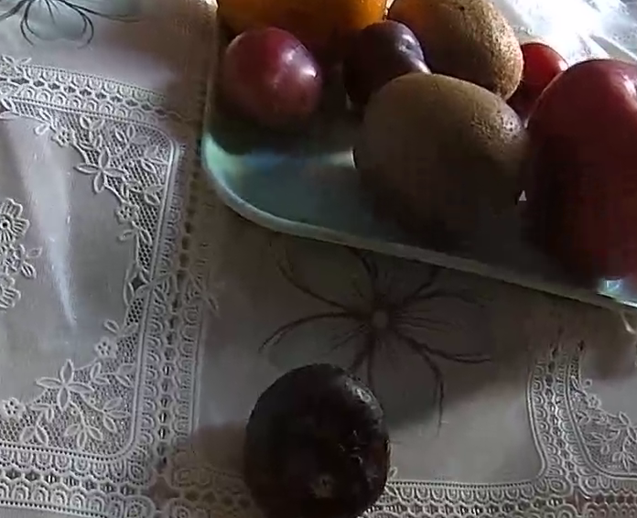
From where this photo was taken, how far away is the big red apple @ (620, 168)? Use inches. 8.5 in
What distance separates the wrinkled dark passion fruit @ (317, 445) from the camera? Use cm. 18.0 cm
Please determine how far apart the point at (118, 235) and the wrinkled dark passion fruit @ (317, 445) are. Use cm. 8.9 cm
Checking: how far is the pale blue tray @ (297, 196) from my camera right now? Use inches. 9.0 in
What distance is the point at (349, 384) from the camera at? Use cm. 18.6 cm
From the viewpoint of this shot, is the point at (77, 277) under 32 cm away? yes
